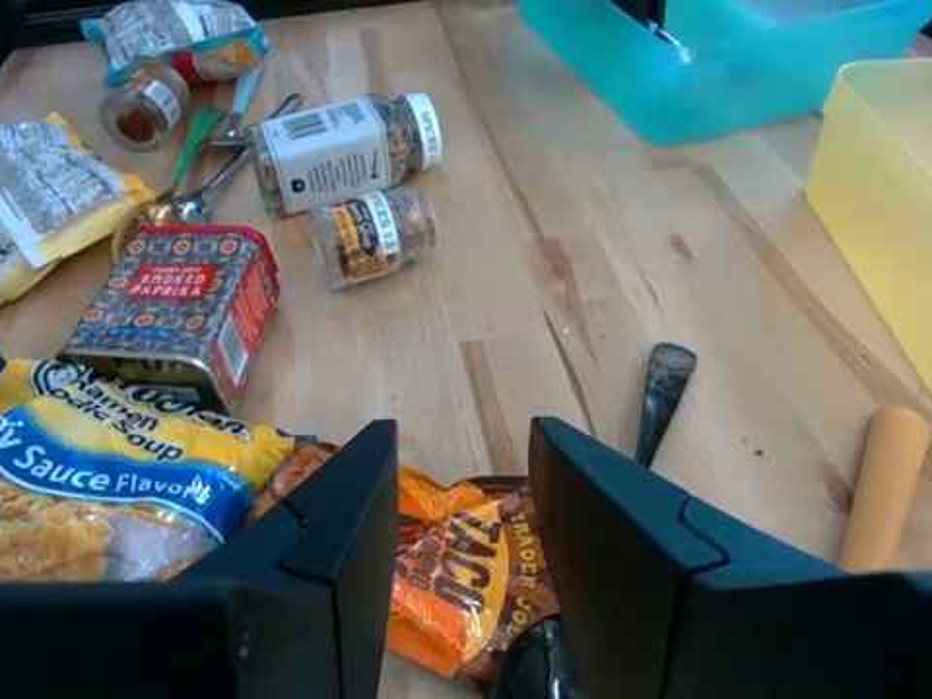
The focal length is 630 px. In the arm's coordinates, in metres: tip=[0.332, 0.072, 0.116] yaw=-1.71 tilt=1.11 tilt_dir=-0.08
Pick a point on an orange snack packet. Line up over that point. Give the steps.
Orange snack packet: at (472, 589)
Spot straight below the gripper: (493, 664)
Offset right in the picture ~ -0.005 m
Offset up in the picture ~ 0.023 m
Picture right, in the arm's axes = (cos(yaw), sin(yaw)) = (cos(-1.71), sin(-1.71)) = (-0.139, -0.990)
Picture up, in the arm's axes = (-sin(yaw), cos(yaw)) = (0.990, -0.139)
Move = offset right * picture right + offset up * picture up = -0.005 * (-0.139, -0.990) + 0.023 * (0.990, -0.139) = (0.023, 0.002) m
New position = tip + move = (0.332, 0.072) + (0.023, 0.002) = (0.355, 0.074) m
Distance to move = sqrt(0.023**2 + 0.002**2) = 0.023 m
Already lined up (within 0.02 m)? 0.023 >= 0.02, so no
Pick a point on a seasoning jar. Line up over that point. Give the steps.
Seasoning jar: at (334, 152)
Spot straight below the gripper: (493, 664)
Offset right in the picture ~ -0.067 m
Offset up in the picture ~ 0.252 m
Picture right, in the arm's axes = (cos(yaw), sin(yaw)) = (cos(-1.71), sin(-1.71)) = (-0.139, -0.990)
Picture up, in the arm's axes = (-sin(yaw), cos(yaw)) = (0.990, -0.139)
Move = offset right * picture right + offset up * picture up = -0.067 * (-0.139, -0.990) + 0.252 * (0.990, -0.139) = (0.259, 0.031) m
New position = tip + move = (0.332, 0.072) + (0.259, 0.031) = (0.591, 0.103) m
Distance to move = sqrt(0.259**2 + 0.031**2) = 0.261 m
Already lined up (within 0.02 m)? 0.261 >= 0.02, so no
